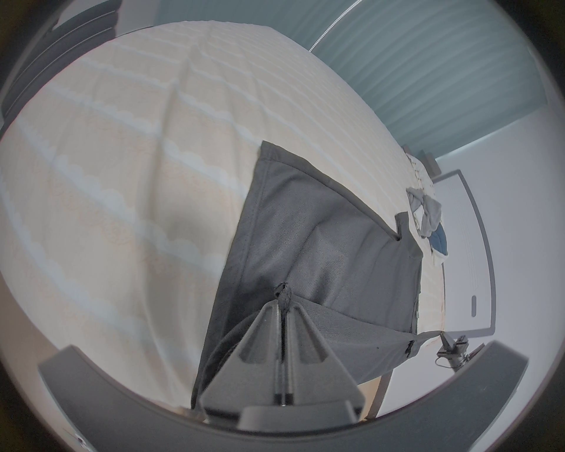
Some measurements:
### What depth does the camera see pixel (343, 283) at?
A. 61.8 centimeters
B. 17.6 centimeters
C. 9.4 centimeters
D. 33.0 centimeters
B. 17.6 centimeters

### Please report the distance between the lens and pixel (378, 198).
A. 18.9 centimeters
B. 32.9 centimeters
B. 32.9 centimeters

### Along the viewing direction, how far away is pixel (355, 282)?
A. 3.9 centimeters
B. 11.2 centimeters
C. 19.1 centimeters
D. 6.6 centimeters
C. 19.1 centimeters

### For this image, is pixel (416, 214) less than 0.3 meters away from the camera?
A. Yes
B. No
B. No

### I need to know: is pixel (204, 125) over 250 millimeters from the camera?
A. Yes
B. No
B. No

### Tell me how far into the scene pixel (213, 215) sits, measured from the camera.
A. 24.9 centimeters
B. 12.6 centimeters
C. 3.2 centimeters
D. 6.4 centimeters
B. 12.6 centimeters

